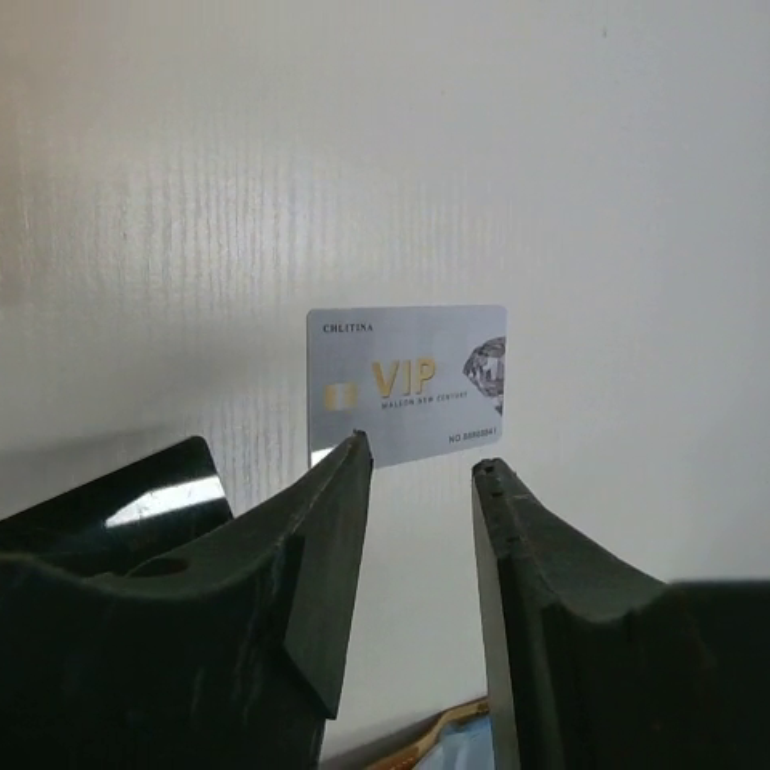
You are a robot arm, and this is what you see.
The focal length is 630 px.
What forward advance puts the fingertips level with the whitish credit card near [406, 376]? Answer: 6.0 centimetres
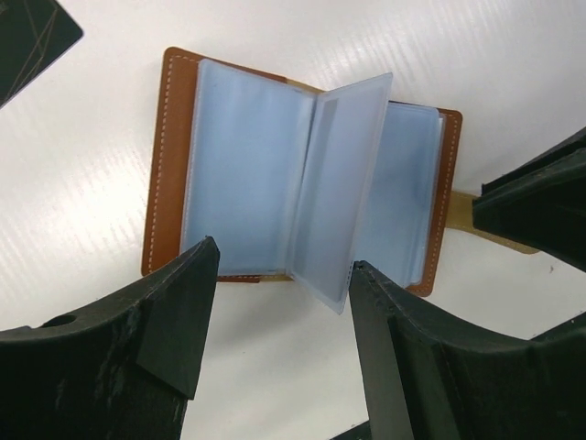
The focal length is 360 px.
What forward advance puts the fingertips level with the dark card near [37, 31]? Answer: 10.5 centimetres
